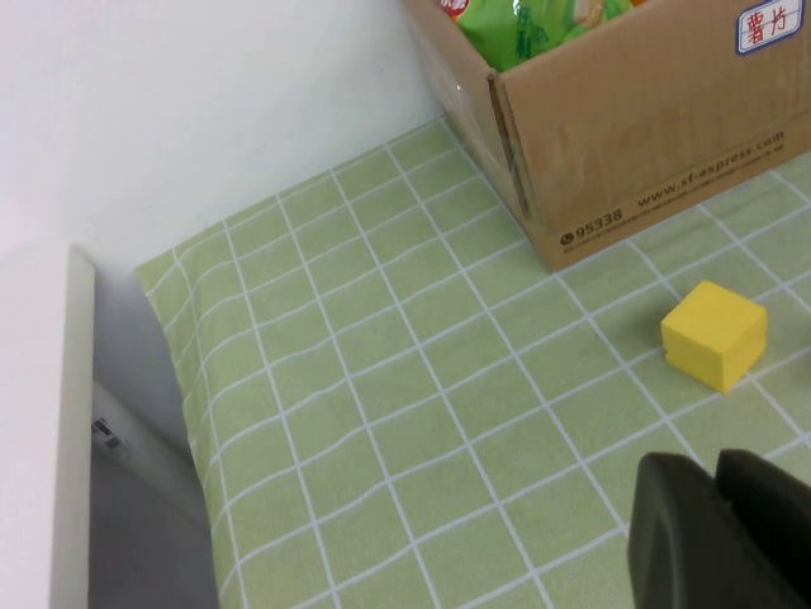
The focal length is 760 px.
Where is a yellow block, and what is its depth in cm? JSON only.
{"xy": [715, 334], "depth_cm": 38.3}
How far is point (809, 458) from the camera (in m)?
0.368
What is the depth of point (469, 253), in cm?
52.4
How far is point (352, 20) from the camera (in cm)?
56.9
